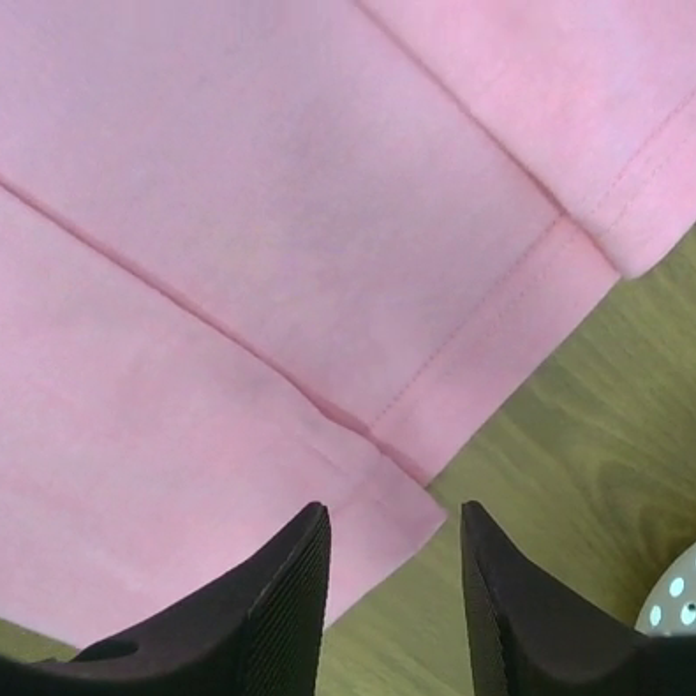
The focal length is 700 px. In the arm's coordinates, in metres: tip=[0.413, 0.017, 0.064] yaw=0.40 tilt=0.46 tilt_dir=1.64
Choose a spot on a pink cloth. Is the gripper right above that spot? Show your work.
Pink cloth: at (208, 265)
Spot straight below the gripper: (372, 430)
Error right in the picture ≈ -0.037 m
Error up in the picture ≈ 0.047 m
Picture right, in the arm's axes = (cos(yaw), sin(yaw)) = (cos(0.40), sin(0.40)) = (0.921, 0.389)
Picture up, in the arm's axes = (-sin(yaw), cos(yaw)) = (-0.389, 0.921)
Move = error right × picture right + error up × picture up = -0.037 × (0.921, 0.389) + 0.047 × (-0.389, 0.921) = (-0.052, 0.029) m
New position = tip + move = (0.413, 0.017) + (-0.052, 0.029) = (0.361, 0.046) m
Length of the move = √((-0.052)² + 0.029²) = 0.060 m
Lined up (within 0.02 m)? 0.060 ≥ 0.02, so no
